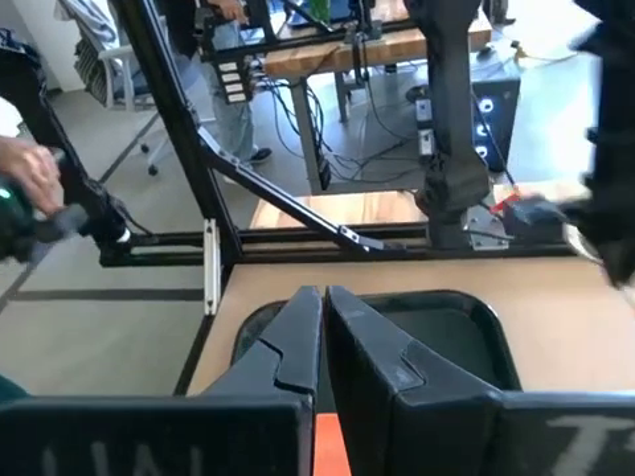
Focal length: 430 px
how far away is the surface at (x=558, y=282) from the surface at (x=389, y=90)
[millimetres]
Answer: 2618 mm
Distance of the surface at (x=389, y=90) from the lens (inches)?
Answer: 121.0 in
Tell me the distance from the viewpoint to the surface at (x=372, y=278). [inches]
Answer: 29.2 in
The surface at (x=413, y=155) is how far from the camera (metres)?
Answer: 2.406 m
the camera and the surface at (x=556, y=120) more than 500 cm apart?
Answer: no
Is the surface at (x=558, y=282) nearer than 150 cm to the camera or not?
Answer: yes
